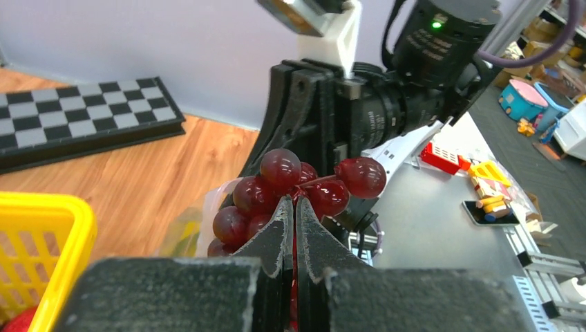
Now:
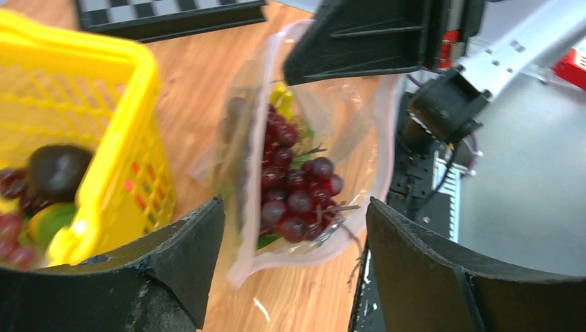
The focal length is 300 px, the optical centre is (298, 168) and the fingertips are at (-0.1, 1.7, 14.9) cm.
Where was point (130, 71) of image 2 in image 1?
[70, 223]
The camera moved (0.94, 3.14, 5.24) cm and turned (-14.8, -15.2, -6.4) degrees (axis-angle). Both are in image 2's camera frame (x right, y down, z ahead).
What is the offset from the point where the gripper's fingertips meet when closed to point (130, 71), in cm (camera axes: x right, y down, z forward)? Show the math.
Same point in image 1: (70, 223)
Lens distortion: small
With the camera's turn undone = (70, 223) rotated by (14.8, 15.2, 6.4) degrees = (177, 124)
Disparity in y = 124 − 71 = 53 px
Pixels from centre = 124 − 168 = -44 px
Depth = (focal length × move down − pixels from centre × move ahead) ÷ disparity = (300 × 3.14 − (-44) × 5.24) ÷ 53 = (942 − (-230.56)) ÷ 53 = 1172.56 ÷ 53 = 22.1 cm
Right of the camera = (x − centre x) × depth ÷ focal length = (130 − 298) × 22.1 ÷ 300 = -12.4 cm
Down from the camera = (y − centre y) × depth ÷ focal length = (71 − 168) × 22.1 ÷ 300 = -7.1 cm
From the fingertips = (right, down, depth) − fingertips = (-12.4, -7.1, 22.1) − (-0.1, 1.7, 14.9) = (-12.3, -8.8, 7.2) cm
Between the fingers? no
